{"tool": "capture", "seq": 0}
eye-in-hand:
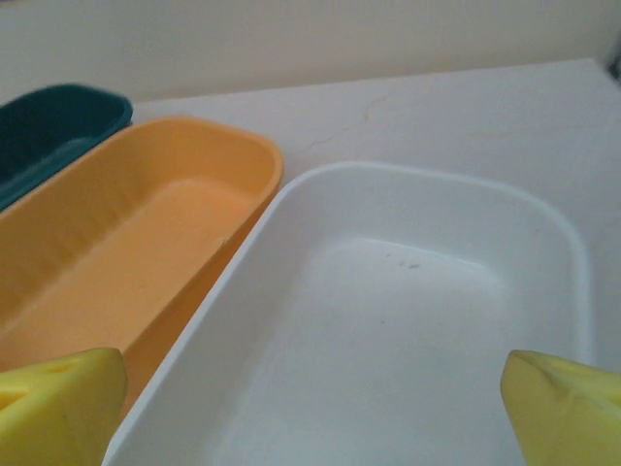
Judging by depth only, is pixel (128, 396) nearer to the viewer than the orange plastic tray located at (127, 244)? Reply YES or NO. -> YES
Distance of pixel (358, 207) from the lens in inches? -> roughly 10.0 inches
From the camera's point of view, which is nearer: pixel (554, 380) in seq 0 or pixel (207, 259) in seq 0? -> pixel (554, 380) in seq 0
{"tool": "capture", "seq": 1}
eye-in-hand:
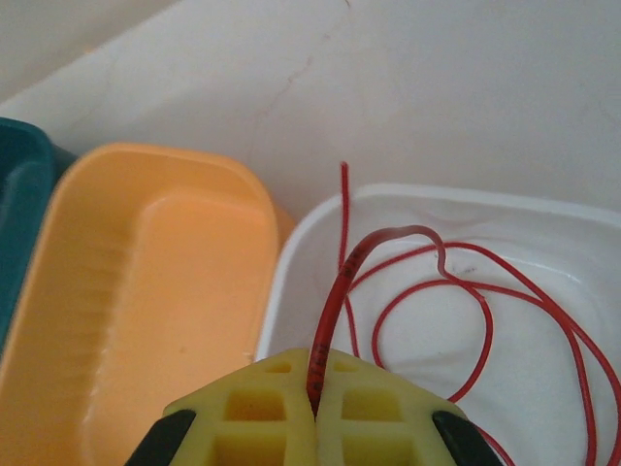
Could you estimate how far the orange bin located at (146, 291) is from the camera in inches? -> roughly 10.9 inches
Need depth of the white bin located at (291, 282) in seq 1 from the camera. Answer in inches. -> roughly 7.1 inches
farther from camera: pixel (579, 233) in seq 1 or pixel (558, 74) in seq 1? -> pixel (558, 74) in seq 1
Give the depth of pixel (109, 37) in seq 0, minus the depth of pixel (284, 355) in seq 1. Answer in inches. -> 13.8 inches
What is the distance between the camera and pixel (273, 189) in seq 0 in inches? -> roughly 9.3 inches
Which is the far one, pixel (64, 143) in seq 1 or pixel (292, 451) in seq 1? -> pixel (64, 143) in seq 1
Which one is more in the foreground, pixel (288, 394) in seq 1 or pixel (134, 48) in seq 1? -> pixel (288, 394) in seq 1
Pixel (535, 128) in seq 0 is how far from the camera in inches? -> roughly 13.3 inches
